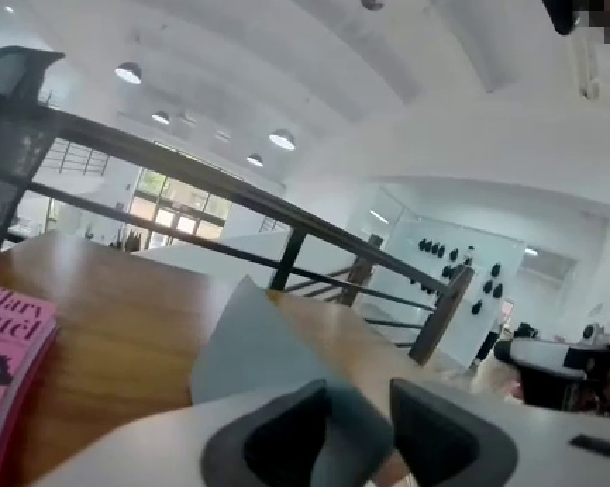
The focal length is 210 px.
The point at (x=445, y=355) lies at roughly two hundred eighty-one centimetres from the camera.
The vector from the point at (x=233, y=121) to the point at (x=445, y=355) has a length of seven hundred twenty-one centimetres.
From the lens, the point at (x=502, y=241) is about two hundred seventy-seven centimetres away.
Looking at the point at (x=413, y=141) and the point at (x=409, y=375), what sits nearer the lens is the point at (x=409, y=375).
